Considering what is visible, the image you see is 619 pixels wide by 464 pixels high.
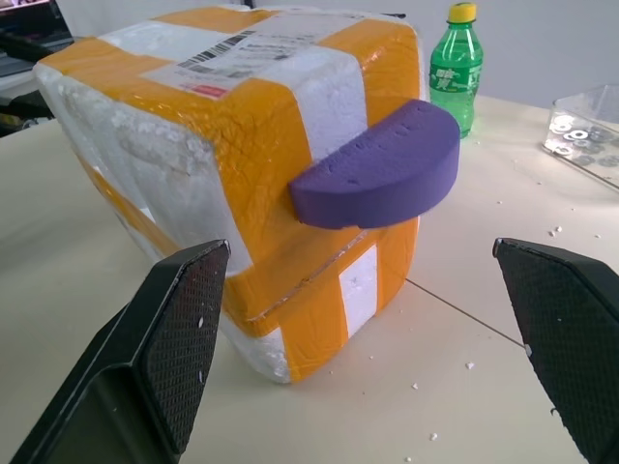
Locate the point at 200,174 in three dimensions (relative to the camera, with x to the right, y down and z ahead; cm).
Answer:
(-3.7, -1.9, 13.6)

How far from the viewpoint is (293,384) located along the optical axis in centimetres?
26.7

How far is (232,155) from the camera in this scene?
135 mm

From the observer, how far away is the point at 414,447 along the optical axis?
0.226 metres

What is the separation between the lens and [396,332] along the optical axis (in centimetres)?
29.2

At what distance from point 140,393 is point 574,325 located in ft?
0.251

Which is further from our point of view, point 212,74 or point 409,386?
point 409,386

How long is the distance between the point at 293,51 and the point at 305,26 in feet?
0.147

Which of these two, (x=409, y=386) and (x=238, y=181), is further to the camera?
(x=409, y=386)

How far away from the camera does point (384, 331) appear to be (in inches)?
11.57

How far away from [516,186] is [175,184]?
393 mm

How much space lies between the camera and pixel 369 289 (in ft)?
0.880

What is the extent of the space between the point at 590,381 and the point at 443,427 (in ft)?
0.637

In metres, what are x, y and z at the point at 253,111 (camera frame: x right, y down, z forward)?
(-0.019, -0.043, 0.139)

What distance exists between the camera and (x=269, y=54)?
18.1 cm

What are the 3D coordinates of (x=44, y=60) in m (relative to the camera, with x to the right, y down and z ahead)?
(-0.170, -0.110, 0.248)

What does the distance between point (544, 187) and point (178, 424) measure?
45.0 centimetres

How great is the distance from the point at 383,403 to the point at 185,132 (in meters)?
0.209

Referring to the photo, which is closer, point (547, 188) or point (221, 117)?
point (221, 117)

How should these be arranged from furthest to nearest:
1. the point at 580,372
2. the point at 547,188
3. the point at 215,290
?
the point at 547,188, the point at 215,290, the point at 580,372

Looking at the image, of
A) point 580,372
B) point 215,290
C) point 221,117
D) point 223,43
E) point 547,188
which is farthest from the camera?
point 547,188

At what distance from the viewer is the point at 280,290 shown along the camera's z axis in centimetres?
19.1

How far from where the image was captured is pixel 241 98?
143 mm
